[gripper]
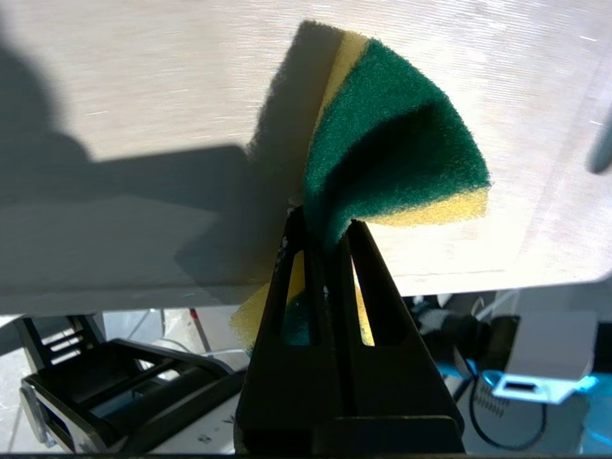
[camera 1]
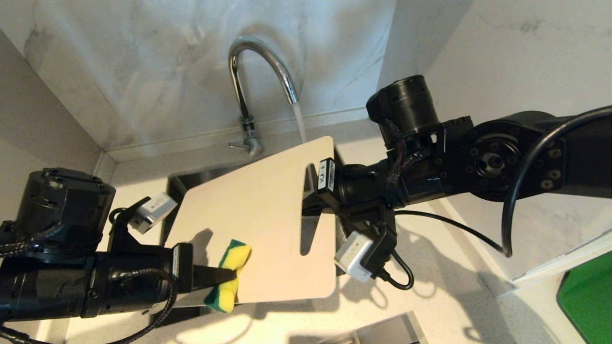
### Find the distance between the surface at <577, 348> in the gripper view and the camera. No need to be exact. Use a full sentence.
The camera's distance to the surface at <577, 348> in the gripper view comes out to 44 centimetres.

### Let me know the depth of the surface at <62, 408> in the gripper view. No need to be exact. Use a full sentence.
The z-distance from the camera to the surface at <62, 408> in the gripper view is 49 centimetres.

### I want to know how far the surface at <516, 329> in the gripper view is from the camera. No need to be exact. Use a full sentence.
The z-distance from the camera to the surface at <516, 329> in the gripper view is 49 centimetres.

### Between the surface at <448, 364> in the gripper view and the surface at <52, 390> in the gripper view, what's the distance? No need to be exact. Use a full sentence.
A string stretched from the surface at <448, 364> in the gripper view to the surface at <52, 390> in the gripper view would measure 53 centimetres.

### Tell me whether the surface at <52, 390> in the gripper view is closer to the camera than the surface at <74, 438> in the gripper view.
No

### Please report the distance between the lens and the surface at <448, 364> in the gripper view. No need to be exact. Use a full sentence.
The range from the camera to the surface at <448, 364> in the gripper view is 51 centimetres.

